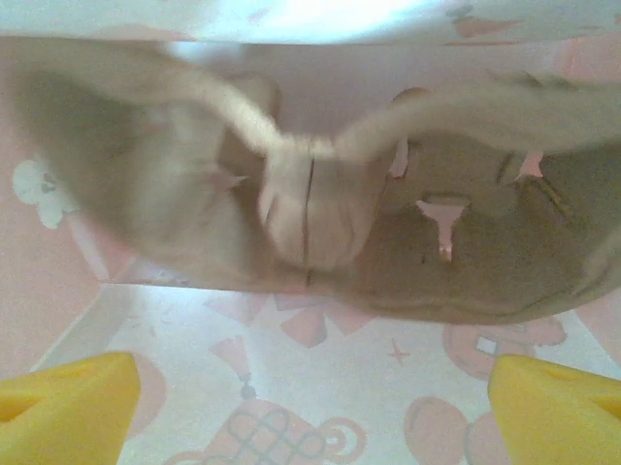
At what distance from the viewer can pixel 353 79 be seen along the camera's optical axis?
0.637 ft

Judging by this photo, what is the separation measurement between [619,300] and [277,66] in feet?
0.747

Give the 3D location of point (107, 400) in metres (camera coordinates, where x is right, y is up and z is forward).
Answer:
(-0.043, -0.037, 0.082)

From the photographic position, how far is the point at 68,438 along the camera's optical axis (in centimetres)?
7.0

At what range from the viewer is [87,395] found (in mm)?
76

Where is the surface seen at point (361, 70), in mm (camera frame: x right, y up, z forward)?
(28, 83, 192)

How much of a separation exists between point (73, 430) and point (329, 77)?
0.589 ft

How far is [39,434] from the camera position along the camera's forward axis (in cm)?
6.3

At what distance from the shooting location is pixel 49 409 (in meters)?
0.066

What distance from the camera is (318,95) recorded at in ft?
0.652

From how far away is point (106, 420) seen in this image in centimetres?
8.2

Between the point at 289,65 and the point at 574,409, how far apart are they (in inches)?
7.20

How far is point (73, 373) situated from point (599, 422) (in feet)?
0.324

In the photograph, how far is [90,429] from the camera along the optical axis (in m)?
0.077

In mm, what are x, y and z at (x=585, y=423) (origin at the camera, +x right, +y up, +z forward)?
(46, -32, 63)

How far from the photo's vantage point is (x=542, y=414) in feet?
0.242
